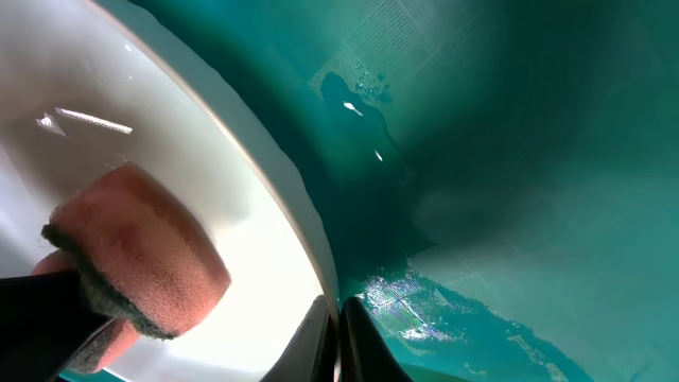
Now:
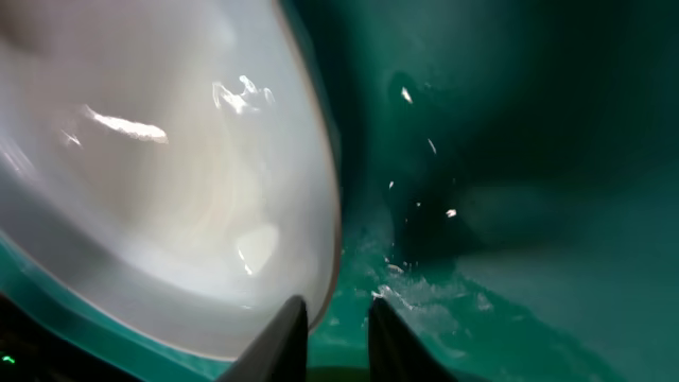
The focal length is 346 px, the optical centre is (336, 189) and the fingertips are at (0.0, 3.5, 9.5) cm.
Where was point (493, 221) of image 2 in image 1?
[436, 217]
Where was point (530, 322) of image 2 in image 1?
[485, 315]
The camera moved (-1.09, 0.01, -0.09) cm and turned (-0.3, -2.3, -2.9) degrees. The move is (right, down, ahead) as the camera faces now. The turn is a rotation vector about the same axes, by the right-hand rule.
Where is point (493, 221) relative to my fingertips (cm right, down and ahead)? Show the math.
Match in image 1: (436, 217)
Lens distortion: small
Without the rotation = (436, 217) rotated by (0.3, 2.3, 2.9) degrees = (450, 221)
Disparity in x = 450 − 493 = -43 px
Pixels from centre = 450 − 336 = 114 px
Depth = (focal length × move right − pixels from centre × move ahead) / disparity = (346 × (-1.09) − 114 × (-0.09)) / (-43) = (-377.14 − (-10.26)) / (-43) = -366.88 / (-43) = 8.5 cm
Right of the camera = (x − centre x) × depth / focal length = (493 − 336) × 8.5 / 346 = 3.9 cm
Down from the camera = (y − centre y) × depth / focal length = (221 − 189) × 8.5 / 346 = 0.8 cm
Offset = (right, down, depth) − fingertips = (3.9, 0.8, 8.5) − (0.0, 3.5, 9.5) = (3.9, -2.7, -1.0) cm
Between the fingers? no
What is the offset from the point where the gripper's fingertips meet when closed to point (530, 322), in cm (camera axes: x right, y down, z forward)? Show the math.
Match in image 1: (485, 315)
Lens distortion: small
Without the rotation = (485, 315) rotated by (0.3, 2.3, 2.9) degrees = (495, 323)
Disparity in x = 495 − 530 = -35 px
Pixels from centre = 495 − 336 = 159 px
Depth = (focal length × move right − pixels from centre × move ahead) / disparity = (346 × (-1.09) − 159 × (-0.09)) / (-35) = (-377.14 − (-14.31)) / (-35) = -362.83 / (-35) = 10.4 cm
Right of the camera = (x − centre x) × depth / focal length = (530 − 336) × 10.4 / 346 = 5.8 cm
Down from the camera = (y − centre y) × depth / focal length = (322 − 189) × 10.4 / 346 = 4.0 cm
Offset = (right, down, depth) − fingertips = (5.8, 4.0, 10.4) − (0.0, 3.5, 9.5) = (5.8, 0.5, 0.9) cm
Between the fingers? no
